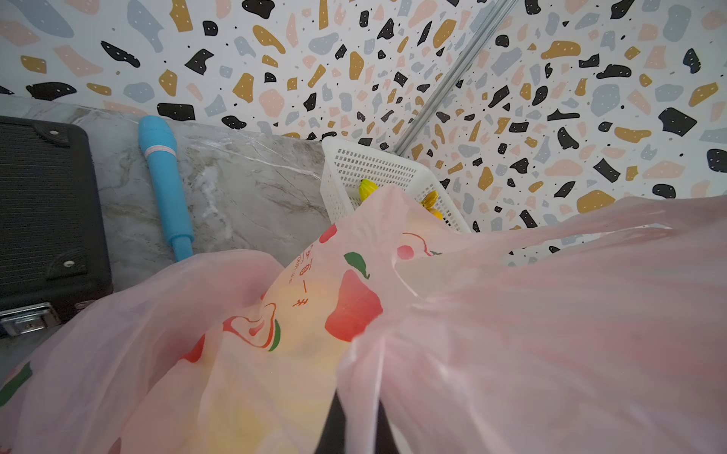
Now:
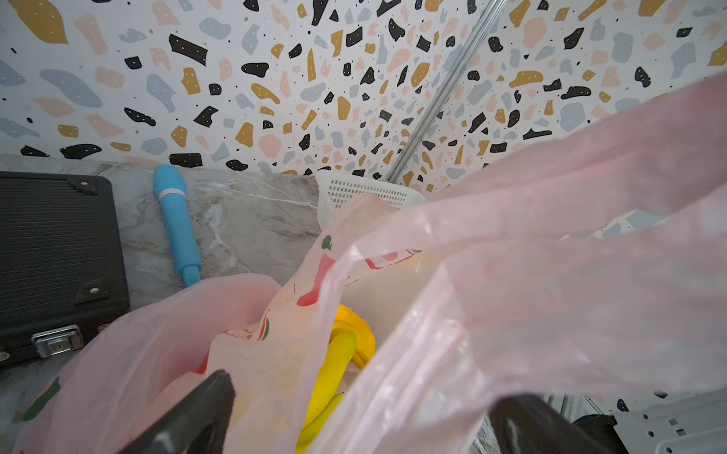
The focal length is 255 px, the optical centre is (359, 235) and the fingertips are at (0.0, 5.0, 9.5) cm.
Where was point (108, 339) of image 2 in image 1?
[87, 328]
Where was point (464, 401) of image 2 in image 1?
out of view
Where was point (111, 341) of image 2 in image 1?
[90, 330]
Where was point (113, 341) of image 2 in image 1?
[92, 330]
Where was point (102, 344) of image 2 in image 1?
[79, 333]
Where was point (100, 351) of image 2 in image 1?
[77, 341]
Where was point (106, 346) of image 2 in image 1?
[84, 336]
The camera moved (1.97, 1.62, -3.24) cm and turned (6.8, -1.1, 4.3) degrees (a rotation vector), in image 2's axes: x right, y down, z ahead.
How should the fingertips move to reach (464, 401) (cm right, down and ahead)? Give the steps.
In image 1: out of view, so can't triangulate
Depth by eye ≈ 8.6 cm
Right of the camera ≈ 3.5 cm
Down from the camera ≈ 5.2 cm
From the fingertips = (right, down, depth) − fingertips = (3.5, 5.2, 8.6) − (0.0, 5.0, 9.5) = (3.5, 0.2, -0.9) cm
Between the fingers? maybe
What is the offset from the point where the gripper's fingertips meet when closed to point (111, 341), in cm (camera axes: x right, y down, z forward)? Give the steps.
In image 1: (90, 330)
Lens distortion: small
With the camera's turn undone = (90, 330) rotated by (-6.8, 1.1, -4.3) degrees = (94, 385)
Parallax in y = 385 − 341 = 44 px
Pixels from centre = 385 − 235 = 150 px
Depth = (focal length × move down − pixels from centre × move ahead) ÷ parallax = (255 × 1.62 − 150 × (-3.24)) ÷ 44 = (413.1 − (-486)) ÷ 44 = 899.1 ÷ 44 = 20.4 cm
Right of the camera ≈ -19.9 cm
Down from the camera ≈ 7.9 cm
From the fingertips = (right, down, depth) − fingertips = (-19.9, 7.9, 20.4) − (0.0, 5.0, 9.5) = (-19.9, 2.9, 10.9) cm
Between the fingers? no
